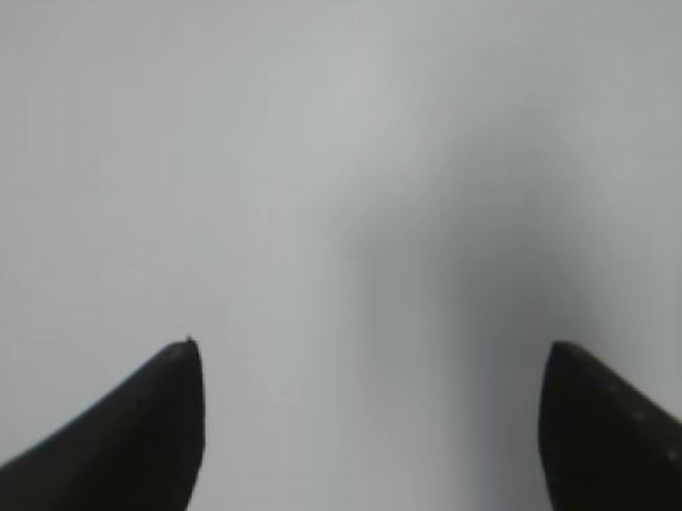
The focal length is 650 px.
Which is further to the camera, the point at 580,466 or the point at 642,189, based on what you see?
the point at 642,189

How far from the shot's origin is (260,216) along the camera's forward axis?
0.332m

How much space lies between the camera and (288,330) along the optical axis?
0.339 meters

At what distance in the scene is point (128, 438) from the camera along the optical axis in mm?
90

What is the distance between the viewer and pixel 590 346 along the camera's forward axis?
0.317 m

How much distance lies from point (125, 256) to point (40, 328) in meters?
0.063

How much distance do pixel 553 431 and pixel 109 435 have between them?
71mm

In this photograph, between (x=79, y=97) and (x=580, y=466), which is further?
(x=79, y=97)

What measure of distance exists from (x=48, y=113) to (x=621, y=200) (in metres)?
0.288

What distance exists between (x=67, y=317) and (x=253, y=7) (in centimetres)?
19.0

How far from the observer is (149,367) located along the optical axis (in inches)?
4.23

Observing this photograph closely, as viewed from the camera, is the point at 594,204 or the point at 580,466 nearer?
the point at 580,466

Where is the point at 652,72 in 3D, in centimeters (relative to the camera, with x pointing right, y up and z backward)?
(14.2, 8.4, -29.3)

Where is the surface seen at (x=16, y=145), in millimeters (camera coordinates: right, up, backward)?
(-169, 58, -345)

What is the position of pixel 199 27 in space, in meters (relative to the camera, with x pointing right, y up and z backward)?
(-0.070, 0.113, -0.321)

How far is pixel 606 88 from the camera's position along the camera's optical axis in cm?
29.7

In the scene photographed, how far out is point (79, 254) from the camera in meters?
0.350

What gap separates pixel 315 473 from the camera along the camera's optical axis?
350 mm

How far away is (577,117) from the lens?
30.1cm

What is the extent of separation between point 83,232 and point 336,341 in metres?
0.144

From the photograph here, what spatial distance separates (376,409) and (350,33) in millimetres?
188
